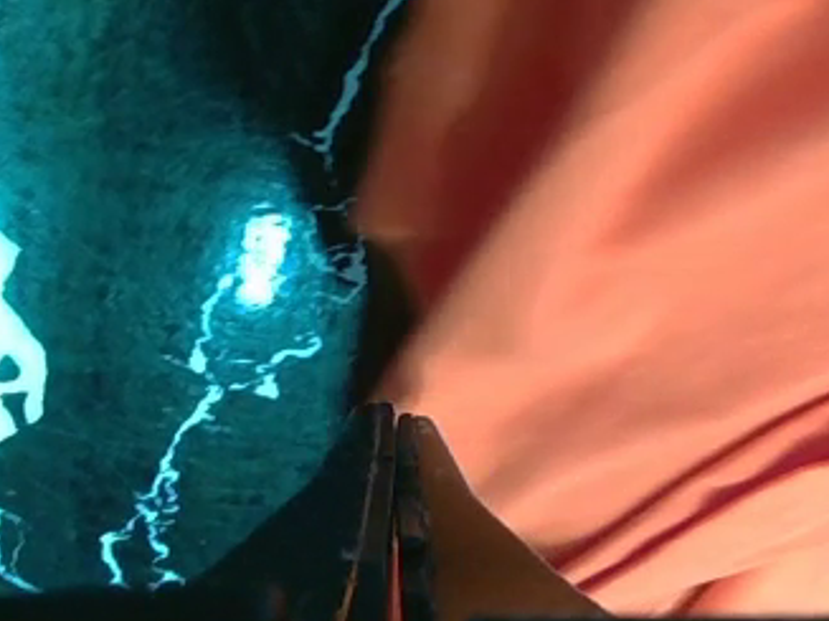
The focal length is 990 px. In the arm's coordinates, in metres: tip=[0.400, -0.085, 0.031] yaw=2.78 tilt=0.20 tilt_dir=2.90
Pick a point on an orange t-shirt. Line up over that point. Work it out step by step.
Orange t-shirt: at (794, 181)
Where the gripper would land: (379, 341)
Gap right in the picture ≈ 0.052 m
Gap up in the picture ≈ 0.040 m
Picture right, in the arm's axes = (cos(yaw), sin(yaw)) = (cos(2.78), sin(2.78)) = (-0.935, 0.354)
Picture up, in the arm's axes = (-sin(yaw), cos(yaw)) = (-0.354, -0.935)
Move = gap right × picture right + gap up × picture up = 0.052 × (-0.935, 0.354) + 0.040 × (-0.354, -0.935) = (-0.063, -0.019) m
New position = tip + move = (0.400, -0.085) + (-0.063, -0.019) = (0.337, -0.104) m
Length of the move = √((-0.063)² + (-0.019)²) = 0.066 m
Lined up before the move (within 0.02 m)? 0.066 ≥ 0.02, so no
